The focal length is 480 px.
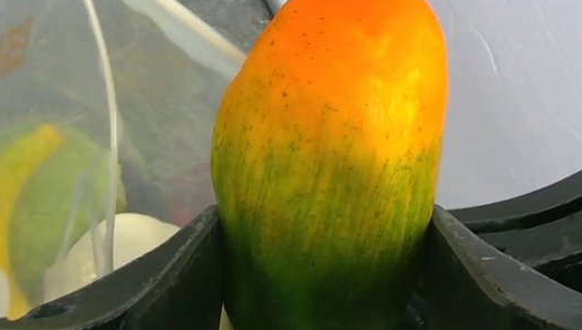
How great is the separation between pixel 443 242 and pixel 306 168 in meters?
0.037

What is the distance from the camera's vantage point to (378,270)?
0.377 ft

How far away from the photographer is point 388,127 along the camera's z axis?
0.347 ft

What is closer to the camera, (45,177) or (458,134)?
(45,177)

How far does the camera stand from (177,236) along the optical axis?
11.9cm

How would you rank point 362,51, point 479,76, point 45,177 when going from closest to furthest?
point 362,51, point 45,177, point 479,76

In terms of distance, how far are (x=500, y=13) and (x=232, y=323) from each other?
20.86 inches

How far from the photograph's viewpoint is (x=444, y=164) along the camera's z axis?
23.97 inches

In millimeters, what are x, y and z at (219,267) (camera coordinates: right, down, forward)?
(-18, 25, 123)

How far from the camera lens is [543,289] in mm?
82

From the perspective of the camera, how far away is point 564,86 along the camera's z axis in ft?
1.644

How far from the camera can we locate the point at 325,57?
107 millimetres

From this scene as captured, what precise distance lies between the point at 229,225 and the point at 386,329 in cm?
5.0

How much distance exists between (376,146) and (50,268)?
168 millimetres

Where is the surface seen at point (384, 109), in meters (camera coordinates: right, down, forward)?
(0.021, -0.012, 0.105)

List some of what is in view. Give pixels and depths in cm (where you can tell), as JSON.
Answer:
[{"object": "zip-top bag", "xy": [20, 113]}, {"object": "orange-green mango", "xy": [327, 168], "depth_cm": 10.7}]

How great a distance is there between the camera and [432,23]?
0.116m

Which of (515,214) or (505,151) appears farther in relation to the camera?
(505,151)
